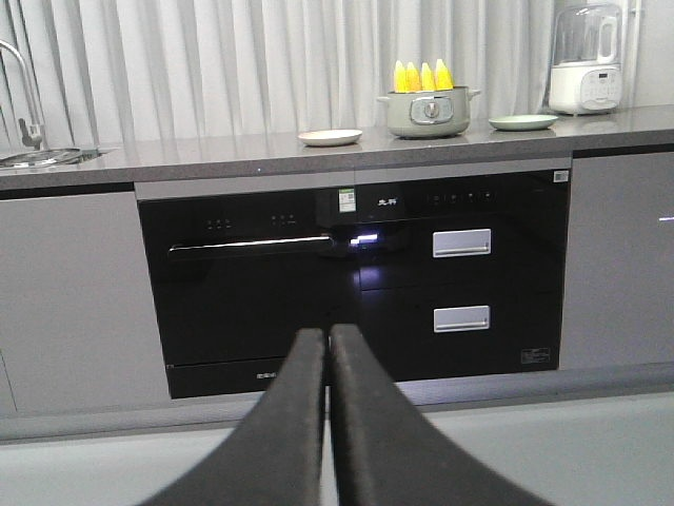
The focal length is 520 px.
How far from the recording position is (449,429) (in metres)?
1.524

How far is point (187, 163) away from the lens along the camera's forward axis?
1359 millimetres

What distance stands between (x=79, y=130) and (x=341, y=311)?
122.3 cm

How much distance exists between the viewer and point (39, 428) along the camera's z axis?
5.240ft

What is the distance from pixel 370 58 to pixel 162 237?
3.352 feet

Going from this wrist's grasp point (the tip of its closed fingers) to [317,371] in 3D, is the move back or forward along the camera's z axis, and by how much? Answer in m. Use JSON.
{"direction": "back", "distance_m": 0.025}

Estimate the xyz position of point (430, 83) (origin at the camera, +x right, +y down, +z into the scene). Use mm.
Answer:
(324, -455, 1616)

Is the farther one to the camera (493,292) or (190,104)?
(190,104)

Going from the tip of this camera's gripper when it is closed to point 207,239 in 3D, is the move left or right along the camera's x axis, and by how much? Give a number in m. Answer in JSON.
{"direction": "left", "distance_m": 0.319}

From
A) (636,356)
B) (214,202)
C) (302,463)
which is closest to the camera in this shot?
(302,463)

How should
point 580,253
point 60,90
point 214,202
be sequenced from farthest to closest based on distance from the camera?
point 60,90
point 580,253
point 214,202

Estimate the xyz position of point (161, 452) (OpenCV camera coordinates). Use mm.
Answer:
(-479, 648, 1533)

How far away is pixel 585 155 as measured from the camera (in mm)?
1405

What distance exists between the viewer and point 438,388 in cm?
161.6

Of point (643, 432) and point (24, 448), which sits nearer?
point (643, 432)

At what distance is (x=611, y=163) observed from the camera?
141.2cm

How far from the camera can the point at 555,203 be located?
4.747ft

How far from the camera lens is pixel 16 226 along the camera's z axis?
1.365m

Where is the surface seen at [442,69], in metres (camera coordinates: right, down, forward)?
(0.358, -0.494, 1.595)

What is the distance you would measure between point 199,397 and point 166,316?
11.08 inches

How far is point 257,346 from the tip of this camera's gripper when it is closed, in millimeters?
1454

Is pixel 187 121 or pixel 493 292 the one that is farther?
pixel 187 121

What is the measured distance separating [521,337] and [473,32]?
1093 millimetres

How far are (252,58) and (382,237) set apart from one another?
89.6 cm

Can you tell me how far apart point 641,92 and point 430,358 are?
1.324m

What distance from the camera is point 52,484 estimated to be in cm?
143.3

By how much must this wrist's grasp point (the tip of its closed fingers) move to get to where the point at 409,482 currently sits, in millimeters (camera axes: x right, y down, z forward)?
(10, 0, -58)
